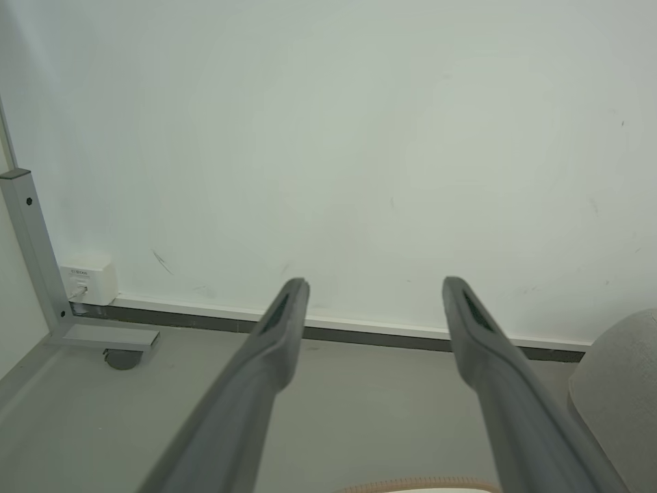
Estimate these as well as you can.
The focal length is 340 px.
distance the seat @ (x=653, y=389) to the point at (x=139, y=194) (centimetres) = 94.2
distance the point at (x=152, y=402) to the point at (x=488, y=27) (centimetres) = 88.1
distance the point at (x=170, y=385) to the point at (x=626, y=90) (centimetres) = 102.5
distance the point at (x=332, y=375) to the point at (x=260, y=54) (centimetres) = 63.5
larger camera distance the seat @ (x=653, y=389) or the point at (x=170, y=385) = point at (x=170, y=385)
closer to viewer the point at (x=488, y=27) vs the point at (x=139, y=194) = point at (x=488, y=27)
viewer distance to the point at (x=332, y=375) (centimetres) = 73.0
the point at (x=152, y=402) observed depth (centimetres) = 63.4
